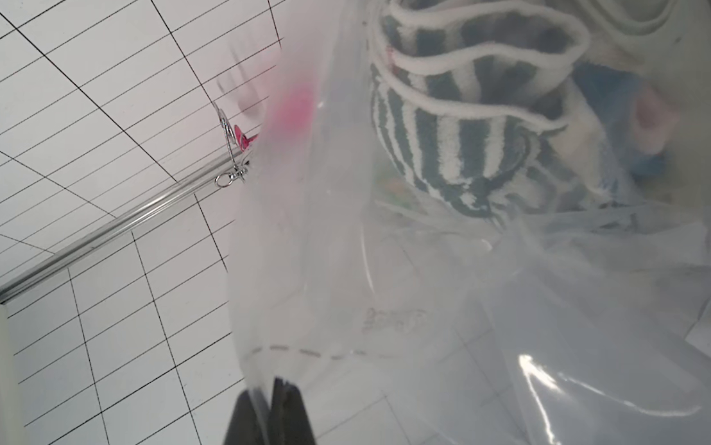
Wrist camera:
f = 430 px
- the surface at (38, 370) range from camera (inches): 33.6
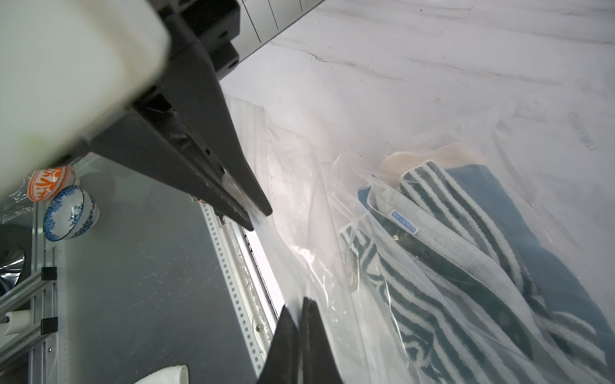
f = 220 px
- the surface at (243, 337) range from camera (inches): 13.9
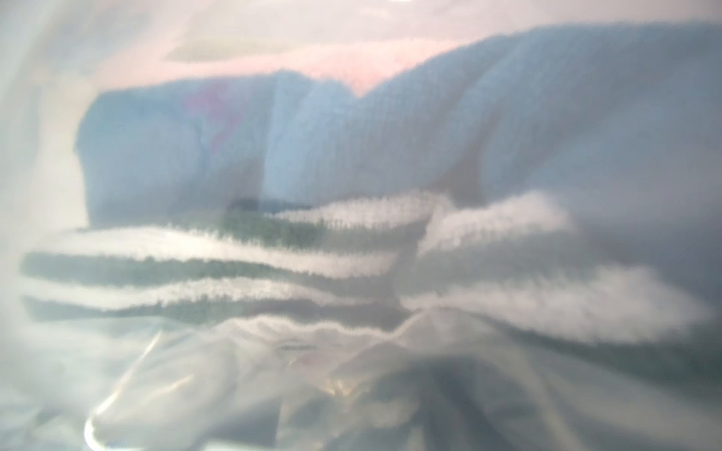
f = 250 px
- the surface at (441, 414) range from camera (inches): 2.8
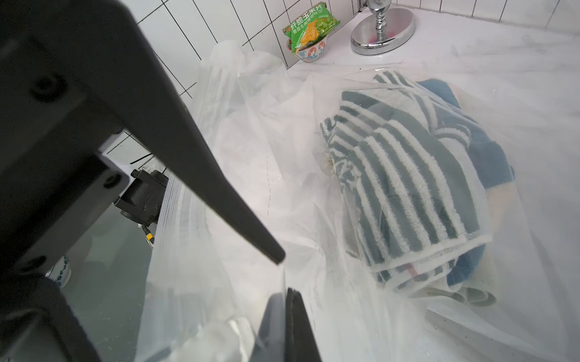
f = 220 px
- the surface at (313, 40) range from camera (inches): 22.7
